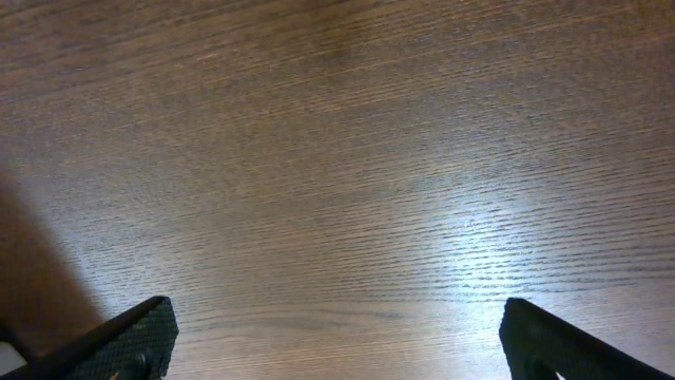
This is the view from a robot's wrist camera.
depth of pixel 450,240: 18.3 cm.
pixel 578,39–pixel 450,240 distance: 10.5 cm.
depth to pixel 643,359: 22.0 cm.
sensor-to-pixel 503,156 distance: 16.0 cm.
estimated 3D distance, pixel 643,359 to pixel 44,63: 37.2 cm.
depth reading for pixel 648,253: 18.3 cm.
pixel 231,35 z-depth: 14.0 cm.
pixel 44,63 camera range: 14.8 cm.
